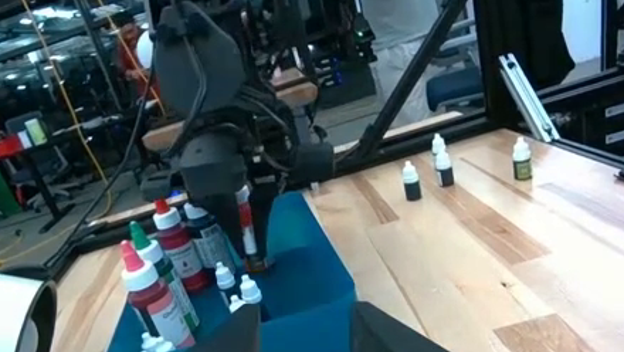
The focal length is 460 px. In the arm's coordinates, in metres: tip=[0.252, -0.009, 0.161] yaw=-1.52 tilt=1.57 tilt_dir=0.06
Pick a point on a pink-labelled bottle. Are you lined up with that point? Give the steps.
Pink-labelled bottle: pixel (159, 311)
Spot straight below the gripper: below the picture
Offset right in the picture ≈ -0.131 m
Offset up in the picture ≈ 0.239 m
Picture right, in the arm's axes = (cos(yaw), sin(yaw)) = (cos(-1.52), sin(-1.52)) = (0.051, -0.999)
Picture up, in the arm's axes = (-sin(yaw), cos(yaw)) = (0.999, 0.051)
Move = offset right × picture right + offset up × picture up = -0.131 × (0.051, -0.999) + 0.239 × (0.999, 0.051) = (0.232, 0.143) m
Goal = tip + move = (0.252, -0.009) + (0.232, 0.143) = (0.484, 0.134) m
Length of the move = √(0.232² + 0.143²) = 0.273 m
Lined up (within 0.02 m)? 0.273 ≥ 0.02, so no
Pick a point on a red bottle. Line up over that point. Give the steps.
Red bottle: pixel (175, 242)
Spot straight below the gripper: below the picture
Offset right in the picture ≈ -0.132 m
Offset up in the picture ≈ 0.352 m
Picture right, in the arm's axes = (cos(yaw), sin(yaw)) = (cos(-1.52), sin(-1.52)) = (0.051, -0.999)
Picture up, in the arm's axes = (-sin(yaw), cos(yaw)) = (0.999, 0.051)
Move = offset right × picture right + offset up × picture up = -0.132 × (0.051, -0.999) + 0.352 × (0.999, 0.051) = (0.345, 0.150) m
Goal = tip + move = (0.252, -0.009) + (0.345, 0.150) = (0.597, 0.141) m
Length of the move = √(0.345² + 0.150²) = 0.376 m
Lined up before the move (within 0.02 m)? 0.376 ≥ 0.02, so no
